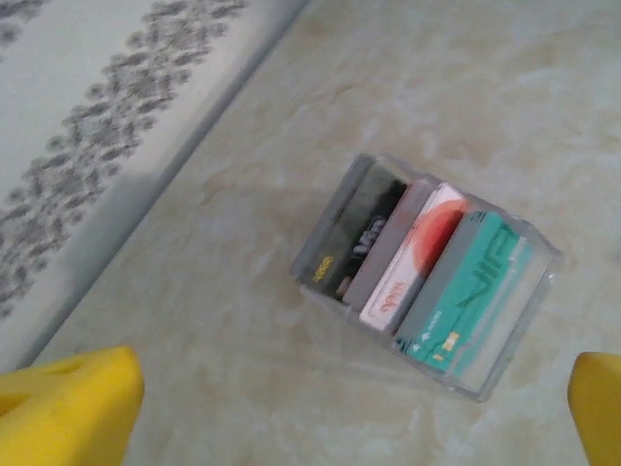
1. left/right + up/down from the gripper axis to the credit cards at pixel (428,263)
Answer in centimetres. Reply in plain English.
It's 4.3 cm to the right and 6.7 cm down.
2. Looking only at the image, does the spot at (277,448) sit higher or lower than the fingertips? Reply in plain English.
The spot at (277,448) is lower in the image.
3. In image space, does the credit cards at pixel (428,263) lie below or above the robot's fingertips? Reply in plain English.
The credit cards at pixel (428,263) appears above the robot's fingertips in the image.
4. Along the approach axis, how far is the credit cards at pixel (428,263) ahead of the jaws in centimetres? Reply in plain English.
About 14.8 cm.
